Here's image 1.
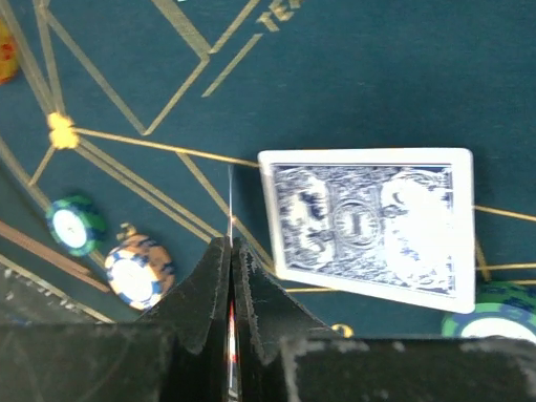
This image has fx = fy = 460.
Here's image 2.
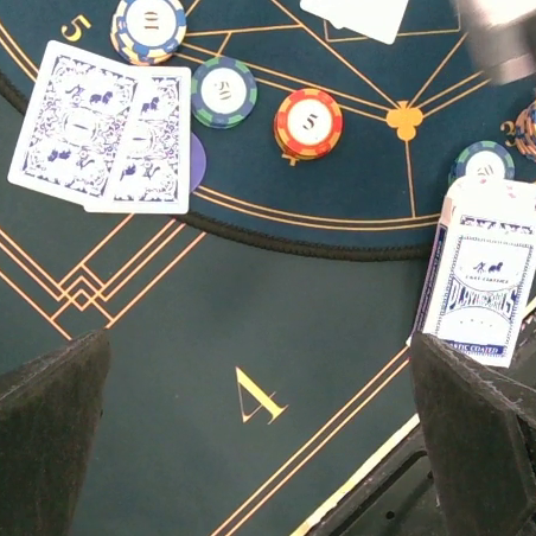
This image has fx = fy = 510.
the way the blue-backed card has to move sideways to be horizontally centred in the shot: right.
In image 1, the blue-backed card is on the right.
